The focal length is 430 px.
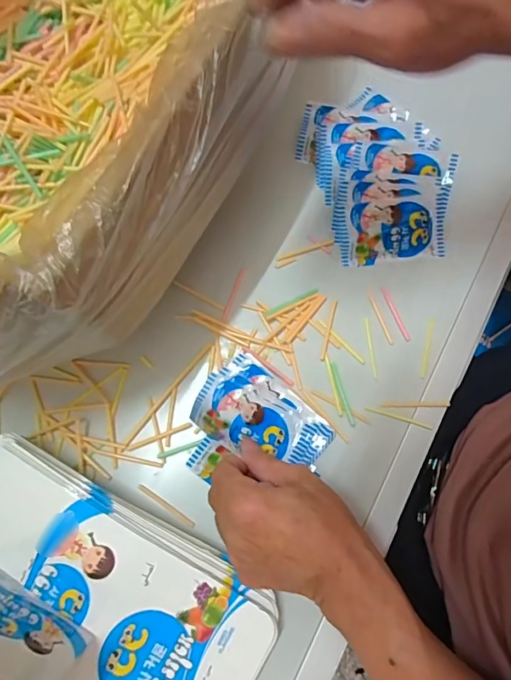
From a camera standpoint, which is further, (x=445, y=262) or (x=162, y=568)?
(x=445, y=262)

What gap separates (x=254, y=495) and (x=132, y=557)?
0.110m

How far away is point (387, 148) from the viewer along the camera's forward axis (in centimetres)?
43.3

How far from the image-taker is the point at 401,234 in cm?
42.3

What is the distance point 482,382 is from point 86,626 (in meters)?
0.410

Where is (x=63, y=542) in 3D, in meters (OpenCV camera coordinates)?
(-0.141, 0.149, 0.313)

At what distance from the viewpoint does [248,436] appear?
380 mm

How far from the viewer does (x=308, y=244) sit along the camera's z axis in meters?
0.442

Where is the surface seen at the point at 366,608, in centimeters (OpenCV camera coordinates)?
(7.1, 17.2, 27.3)

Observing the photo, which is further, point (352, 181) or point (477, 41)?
point (352, 181)

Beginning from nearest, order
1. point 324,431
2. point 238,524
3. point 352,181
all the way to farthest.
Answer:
point 238,524
point 324,431
point 352,181

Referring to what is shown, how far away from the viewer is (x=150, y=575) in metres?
0.320

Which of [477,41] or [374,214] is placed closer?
[477,41]

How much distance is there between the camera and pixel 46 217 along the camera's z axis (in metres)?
0.231

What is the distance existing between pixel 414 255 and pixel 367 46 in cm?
25.8

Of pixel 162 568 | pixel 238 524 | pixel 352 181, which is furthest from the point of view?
pixel 352 181

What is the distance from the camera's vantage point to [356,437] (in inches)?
15.55

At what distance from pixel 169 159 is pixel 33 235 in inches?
3.44

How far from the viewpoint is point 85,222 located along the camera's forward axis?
226 millimetres

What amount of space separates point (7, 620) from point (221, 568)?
14.7 centimetres

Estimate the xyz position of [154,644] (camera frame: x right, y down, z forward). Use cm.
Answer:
(-7.4, 22.3, 31.2)

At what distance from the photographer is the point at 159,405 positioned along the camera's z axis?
0.399m

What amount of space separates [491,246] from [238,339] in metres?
0.291
